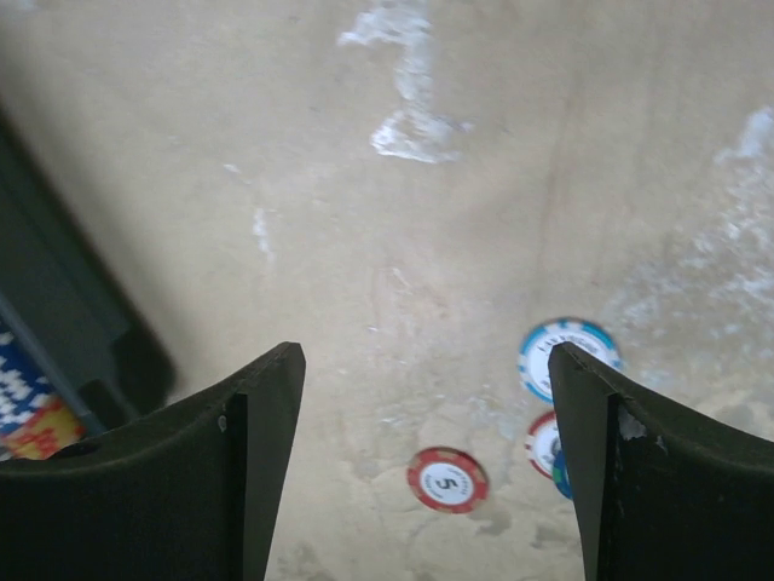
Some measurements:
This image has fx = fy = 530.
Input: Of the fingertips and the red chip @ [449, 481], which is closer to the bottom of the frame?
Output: The red chip @ [449, 481]
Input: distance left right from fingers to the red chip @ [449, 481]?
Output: Right by 1.0 centimetres
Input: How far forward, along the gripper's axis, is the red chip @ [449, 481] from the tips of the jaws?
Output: 0.9 centimetres
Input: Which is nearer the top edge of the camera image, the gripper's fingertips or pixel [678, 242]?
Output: Pixel [678, 242]
